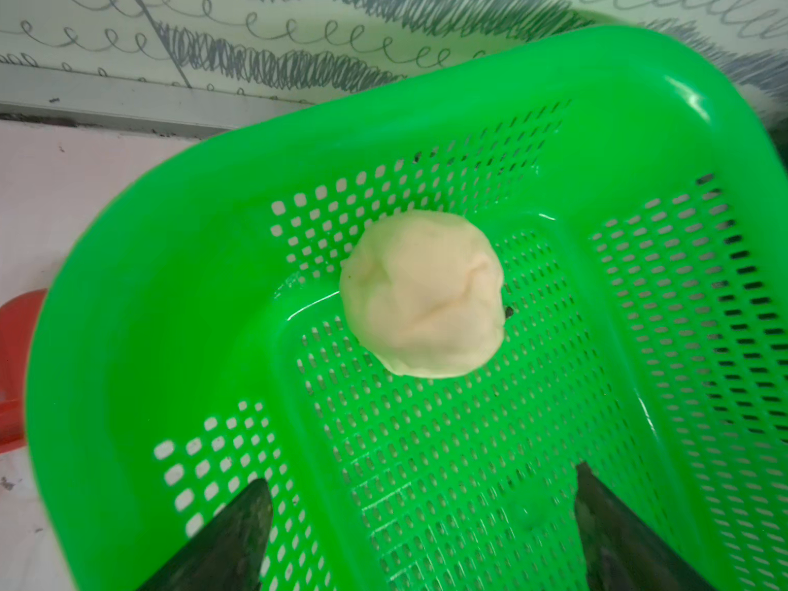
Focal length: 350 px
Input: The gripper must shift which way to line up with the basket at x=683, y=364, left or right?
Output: Right
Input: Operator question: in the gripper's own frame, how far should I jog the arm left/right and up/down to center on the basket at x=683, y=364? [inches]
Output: 5.6 inches right, then 1.1 inches down
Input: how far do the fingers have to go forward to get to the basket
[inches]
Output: Around 3.6 inches
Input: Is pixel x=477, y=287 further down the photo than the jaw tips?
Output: No
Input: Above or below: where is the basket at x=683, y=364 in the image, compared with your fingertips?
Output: Above
